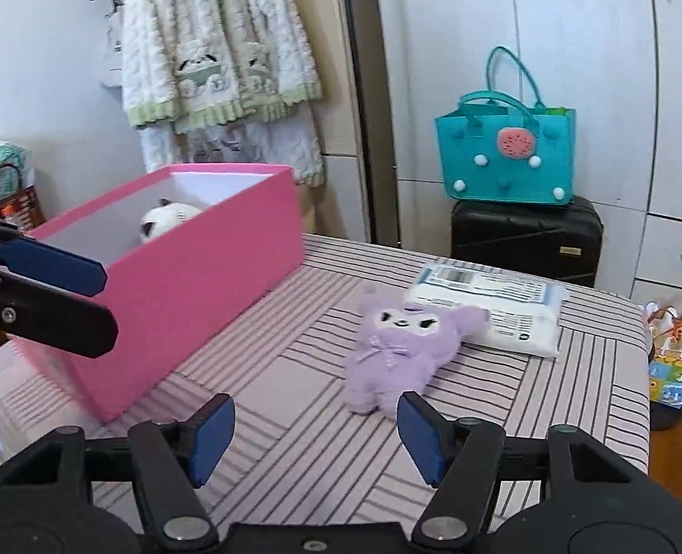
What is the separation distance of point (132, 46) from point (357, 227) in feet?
3.029

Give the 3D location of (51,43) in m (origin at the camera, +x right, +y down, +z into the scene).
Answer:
(-0.982, -0.839, 1.106)

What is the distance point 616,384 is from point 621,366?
0.076 feet

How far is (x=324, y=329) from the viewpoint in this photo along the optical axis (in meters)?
0.370

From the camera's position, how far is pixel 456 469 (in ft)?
0.243

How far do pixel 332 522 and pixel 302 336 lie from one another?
0.177 meters

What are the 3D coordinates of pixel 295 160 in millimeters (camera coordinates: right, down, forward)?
(-142, -371, 1355)

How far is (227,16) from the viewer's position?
989 mm

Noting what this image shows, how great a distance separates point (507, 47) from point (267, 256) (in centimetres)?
85.3

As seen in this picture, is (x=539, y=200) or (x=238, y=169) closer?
(x=238, y=169)

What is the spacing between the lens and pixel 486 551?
0.050m

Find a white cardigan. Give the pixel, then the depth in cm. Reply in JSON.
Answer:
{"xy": [217, 46], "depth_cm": 97.2}

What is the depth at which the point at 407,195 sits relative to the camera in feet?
3.965

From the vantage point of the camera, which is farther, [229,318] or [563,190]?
[563,190]

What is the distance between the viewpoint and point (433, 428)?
10.2 cm

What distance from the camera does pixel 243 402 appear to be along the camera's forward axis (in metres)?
0.297

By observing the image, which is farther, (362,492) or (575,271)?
(575,271)

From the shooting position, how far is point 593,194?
3.122 ft
